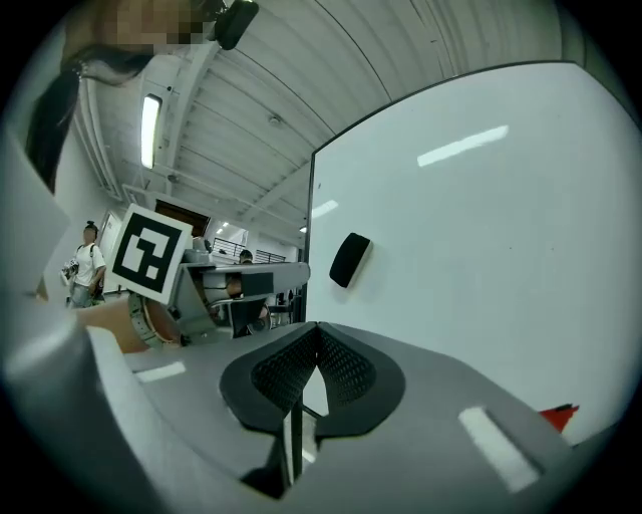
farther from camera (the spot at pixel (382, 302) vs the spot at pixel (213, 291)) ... spot at pixel (382, 302)
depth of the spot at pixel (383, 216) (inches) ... 11.1
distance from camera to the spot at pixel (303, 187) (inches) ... 85.0
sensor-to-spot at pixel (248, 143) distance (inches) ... 55.7
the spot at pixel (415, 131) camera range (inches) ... 10.0
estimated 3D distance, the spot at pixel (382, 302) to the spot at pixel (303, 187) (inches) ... 87.8
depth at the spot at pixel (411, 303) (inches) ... 8.5
